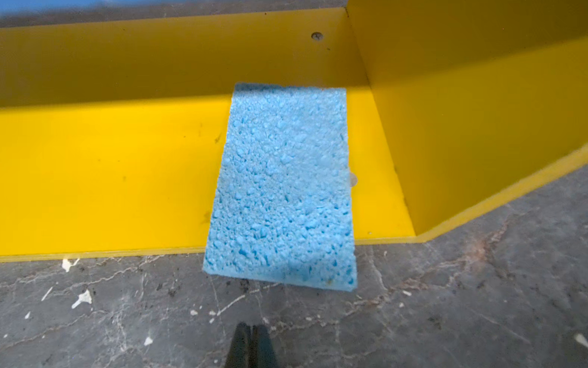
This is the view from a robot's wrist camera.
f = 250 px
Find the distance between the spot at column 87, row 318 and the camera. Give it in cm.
Maybe 12.1 centimeters.
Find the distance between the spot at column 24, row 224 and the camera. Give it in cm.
Maybe 12.6 centimeters.
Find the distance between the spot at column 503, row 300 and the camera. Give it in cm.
Maybe 15.6 centimeters.
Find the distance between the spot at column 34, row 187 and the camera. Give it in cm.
Maybe 13.6 centimeters.
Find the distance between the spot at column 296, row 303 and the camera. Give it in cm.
Maybe 14.1 centimeters.
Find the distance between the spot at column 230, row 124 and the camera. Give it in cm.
Maybe 15.5 centimeters.
